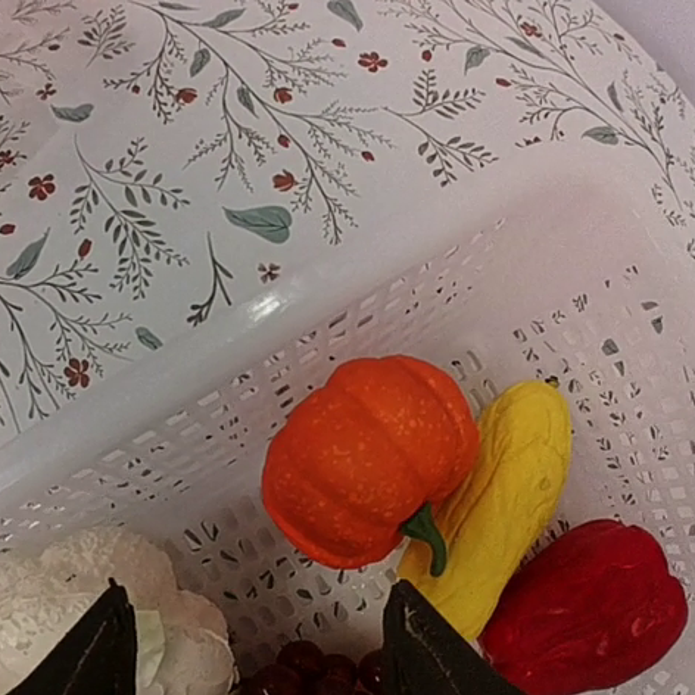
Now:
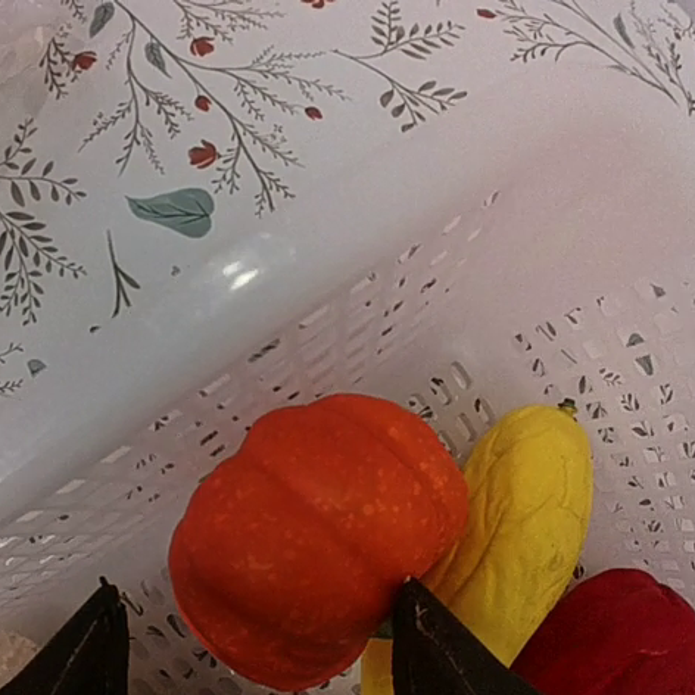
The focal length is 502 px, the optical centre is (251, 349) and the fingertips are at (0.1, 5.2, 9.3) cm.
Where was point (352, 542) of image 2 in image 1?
[400, 443]
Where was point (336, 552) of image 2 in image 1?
[390, 448]
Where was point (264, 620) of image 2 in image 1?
[337, 493]
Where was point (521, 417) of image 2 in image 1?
[518, 388]
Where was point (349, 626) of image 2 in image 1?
[394, 501]
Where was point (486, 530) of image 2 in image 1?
[493, 459]
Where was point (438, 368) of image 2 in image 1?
[456, 354]
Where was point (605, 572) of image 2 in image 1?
[588, 521]
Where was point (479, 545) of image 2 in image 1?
[487, 470]
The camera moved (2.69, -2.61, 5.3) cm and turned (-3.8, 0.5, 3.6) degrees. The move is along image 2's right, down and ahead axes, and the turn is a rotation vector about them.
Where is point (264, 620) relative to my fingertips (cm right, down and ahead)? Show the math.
In image 1: (337, 493)
Lens distortion: too large to triangulate
Estimated depth ~ 9.1 cm
Right of the camera ~ 0.3 cm
Down from the camera ~ 5.5 cm
From the fingertips = (right, down, depth) - fingertips = (0.3, 5.5, 9.1) - (0.1, 5.2, 9.3) = (0.2, 0.3, -0.2) cm
Between the fingers? yes
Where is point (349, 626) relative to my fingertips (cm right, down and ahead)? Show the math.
In image 1: (394, 501)
Lens distortion: too large to triangulate
Estimated depth ~ 9.0 cm
Right of the camera ~ 2.0 cm
Down from the camera ~ 5.6 cm
From the fingertips = (right, down, depth) - fingertips = (2.0, 5.6, 9.0) - (0.1, 5.2, 9.3) = (1.9, 0.4, -0.3) cm
Between the fingers? yes
